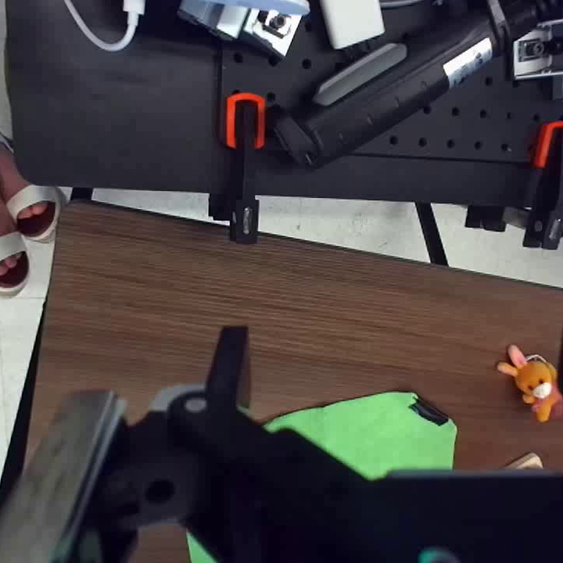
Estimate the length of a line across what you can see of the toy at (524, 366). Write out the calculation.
Physical span ≈ 8.2 cm
Endpoints: (508, 346), (554, 404)
Span in pixels = sqrt((554 - 508)^2 + (404 - 346)^2) = 74 px
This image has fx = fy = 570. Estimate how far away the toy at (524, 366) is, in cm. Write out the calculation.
Depth = focal length * physical span / span in pixels = 570 * 8.2 / 74 = 63.2 cm
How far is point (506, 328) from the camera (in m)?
0.63
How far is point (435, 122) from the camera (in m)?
0.49
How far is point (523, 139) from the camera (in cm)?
51.9
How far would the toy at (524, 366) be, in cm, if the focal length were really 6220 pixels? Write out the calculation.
Depth = focal length * physical span / span in pixels = 6220 * 8.2 / 74 = 689.2 cm
